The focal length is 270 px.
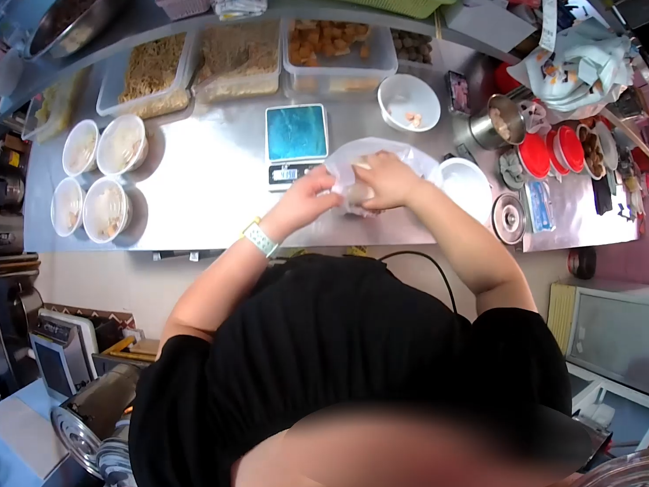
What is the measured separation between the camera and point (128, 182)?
1.918 ft

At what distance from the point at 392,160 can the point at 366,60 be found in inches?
14.44

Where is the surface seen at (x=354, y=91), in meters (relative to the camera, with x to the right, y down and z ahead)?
(0.076, -0.397, 0.627)

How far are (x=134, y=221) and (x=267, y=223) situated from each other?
48.0 centimetres

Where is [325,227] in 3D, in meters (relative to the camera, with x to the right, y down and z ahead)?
(0.003, -0.039, 0.642)

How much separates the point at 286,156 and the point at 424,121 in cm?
38.1

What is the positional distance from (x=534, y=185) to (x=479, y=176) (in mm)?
302

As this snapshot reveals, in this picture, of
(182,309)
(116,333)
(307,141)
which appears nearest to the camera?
(182,309)

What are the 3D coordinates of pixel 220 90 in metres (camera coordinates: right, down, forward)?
(-0.260, -0.378, 0.556)

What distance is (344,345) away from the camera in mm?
230

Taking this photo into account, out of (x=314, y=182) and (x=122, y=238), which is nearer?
(x=314, y=182)

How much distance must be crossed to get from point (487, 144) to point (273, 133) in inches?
25.53

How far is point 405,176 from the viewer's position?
1.465 ft

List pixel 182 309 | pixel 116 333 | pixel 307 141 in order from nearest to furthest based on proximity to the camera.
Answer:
pixel 182 309, pixel 307 141, pixel 116 333

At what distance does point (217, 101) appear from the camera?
0.59 metres

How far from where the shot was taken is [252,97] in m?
0.59

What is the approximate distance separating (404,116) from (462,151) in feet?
0.62

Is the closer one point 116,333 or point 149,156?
point 149,156

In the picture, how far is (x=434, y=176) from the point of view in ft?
1.50

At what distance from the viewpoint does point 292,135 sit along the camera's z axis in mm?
583

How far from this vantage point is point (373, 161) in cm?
48.3

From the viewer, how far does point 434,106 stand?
604mm
